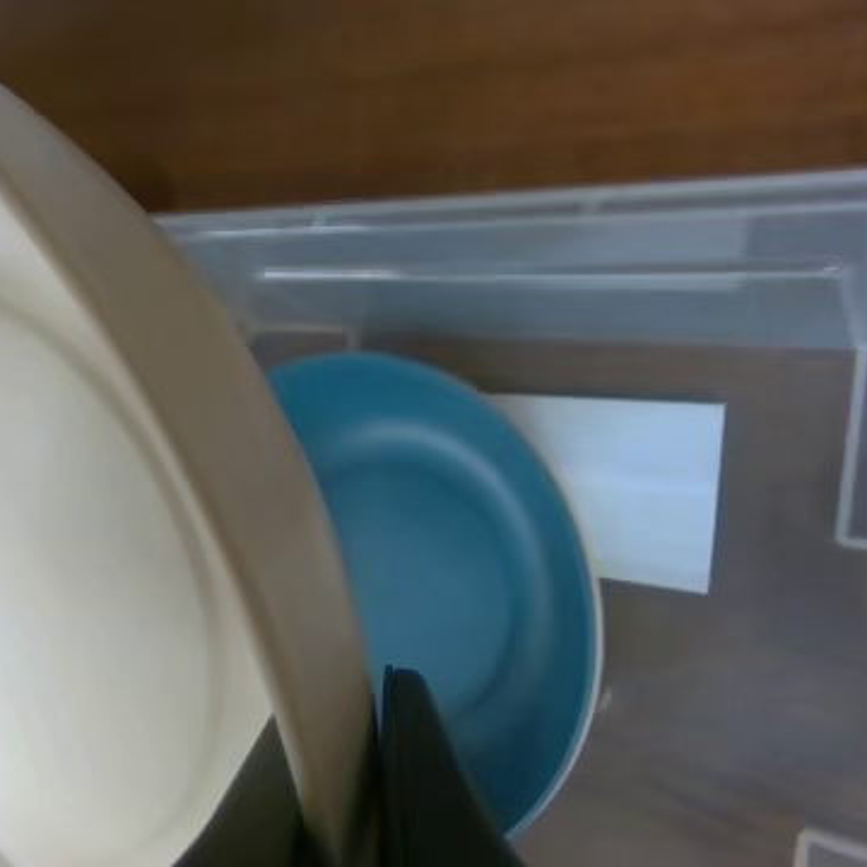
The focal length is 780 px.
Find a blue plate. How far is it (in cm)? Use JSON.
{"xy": [456, 533], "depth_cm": 33.7}
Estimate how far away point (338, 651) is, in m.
0.081
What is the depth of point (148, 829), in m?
0.141
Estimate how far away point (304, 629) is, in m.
0.076
